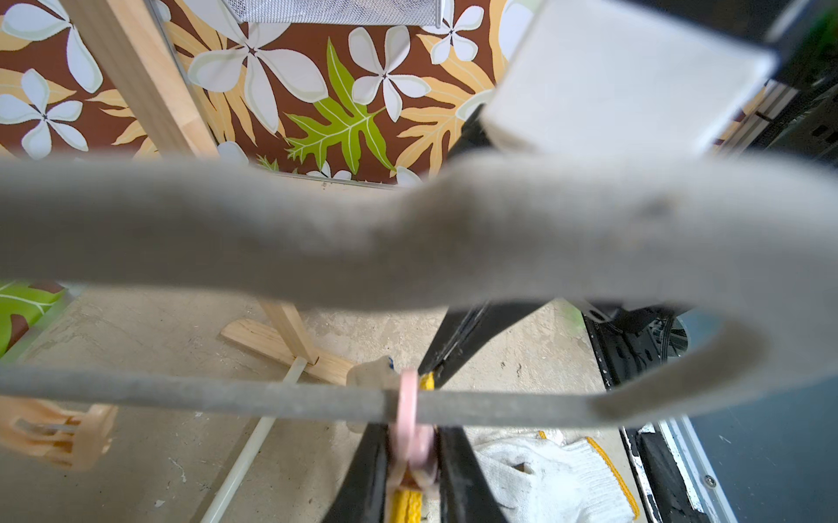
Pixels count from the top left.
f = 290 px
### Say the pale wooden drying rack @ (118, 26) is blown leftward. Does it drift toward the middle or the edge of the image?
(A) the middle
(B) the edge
B

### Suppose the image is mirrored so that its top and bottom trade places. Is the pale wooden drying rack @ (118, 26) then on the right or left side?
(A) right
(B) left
B

